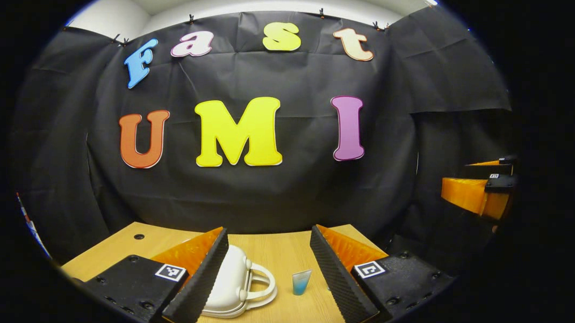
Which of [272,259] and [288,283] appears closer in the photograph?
[288,283]

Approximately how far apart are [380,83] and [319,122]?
399mm

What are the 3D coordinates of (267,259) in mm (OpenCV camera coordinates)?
(-60, 382, 493)

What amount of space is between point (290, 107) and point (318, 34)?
49.8 cm

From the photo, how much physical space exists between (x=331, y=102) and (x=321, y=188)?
399 millimetres

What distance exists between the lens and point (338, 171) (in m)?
0.69

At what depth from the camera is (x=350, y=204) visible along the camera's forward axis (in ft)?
2.38

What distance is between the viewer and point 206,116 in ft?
1.87

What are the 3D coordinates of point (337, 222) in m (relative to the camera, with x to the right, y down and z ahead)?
(0.240, 0.327, 0.732)

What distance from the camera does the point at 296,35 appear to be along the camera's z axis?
0.60 metres

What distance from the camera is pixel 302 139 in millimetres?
638

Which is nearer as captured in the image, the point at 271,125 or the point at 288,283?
the point at 288,283

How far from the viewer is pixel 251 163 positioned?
620mm

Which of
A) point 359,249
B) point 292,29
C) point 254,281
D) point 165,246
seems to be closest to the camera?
point 359,249

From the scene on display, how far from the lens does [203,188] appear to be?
1.948ft

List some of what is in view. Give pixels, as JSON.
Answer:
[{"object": "skin care product", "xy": [301, 281]}, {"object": "suitcase", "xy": [229, 285]}]

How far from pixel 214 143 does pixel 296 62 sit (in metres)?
0.51

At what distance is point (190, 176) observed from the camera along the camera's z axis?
0.58 meters
